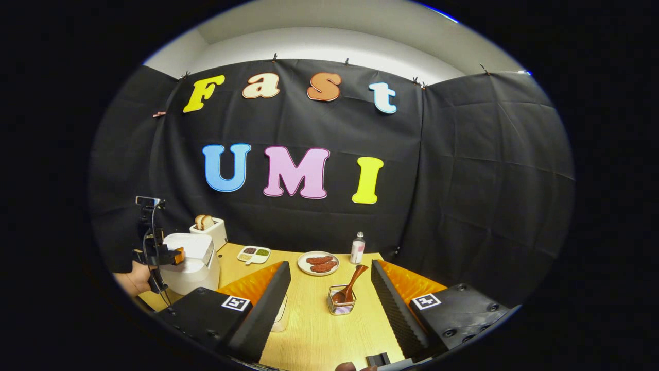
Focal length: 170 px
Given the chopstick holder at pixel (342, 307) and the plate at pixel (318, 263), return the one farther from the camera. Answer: Probably the plate.
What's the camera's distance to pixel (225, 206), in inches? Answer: It's 34 in away.
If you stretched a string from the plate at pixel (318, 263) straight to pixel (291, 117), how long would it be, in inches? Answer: The distance is about 35 in.
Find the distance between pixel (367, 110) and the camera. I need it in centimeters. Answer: Its depth is about 91 cm.
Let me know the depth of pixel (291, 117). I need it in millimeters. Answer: Somewhere near 836 mm.
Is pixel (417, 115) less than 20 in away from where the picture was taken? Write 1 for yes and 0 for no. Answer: 0
